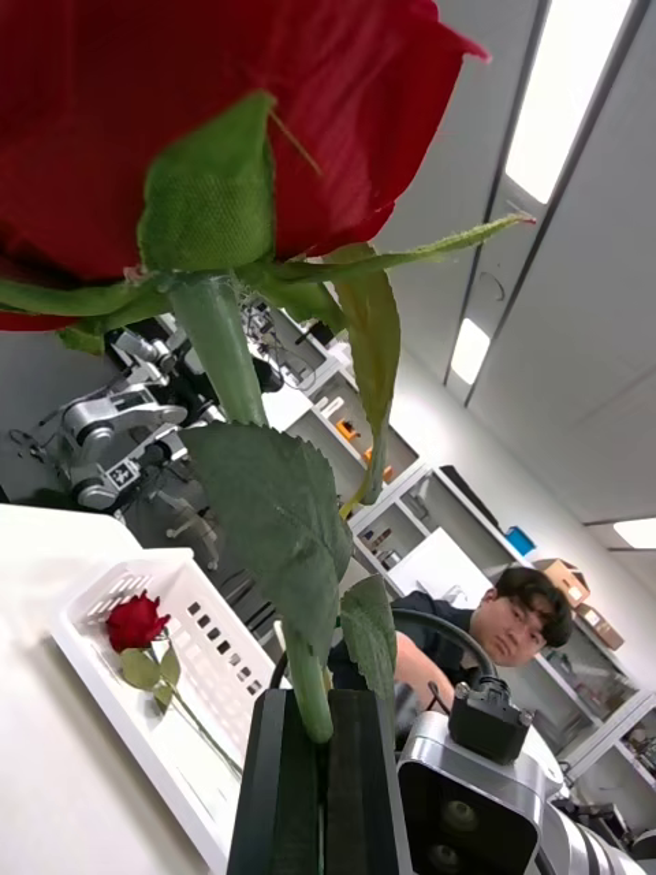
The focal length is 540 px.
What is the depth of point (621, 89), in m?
2.01
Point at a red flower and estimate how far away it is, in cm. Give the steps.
Location: (140, 621)
Edges: (125, 603), (148, 645)
Apparent span = √((148 − 125)² + (645 − 603)²) = 48 px
Actual span ≈ 6.2 cm
Depth = focal length × actual span ÷ apparent span = 540 × 6.2 ÷ 48 = 69.8 cm
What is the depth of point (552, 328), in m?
3.59
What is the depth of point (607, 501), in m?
4.90
